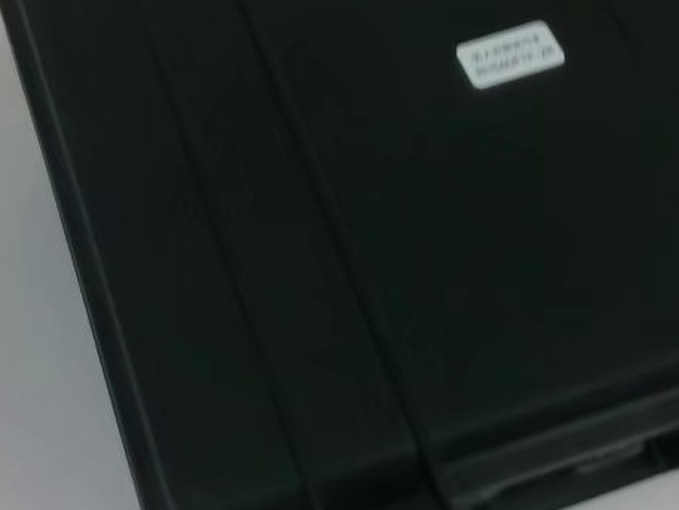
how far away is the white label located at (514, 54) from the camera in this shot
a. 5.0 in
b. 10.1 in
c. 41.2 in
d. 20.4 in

b

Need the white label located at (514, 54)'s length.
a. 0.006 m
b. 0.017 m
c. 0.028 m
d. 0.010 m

c

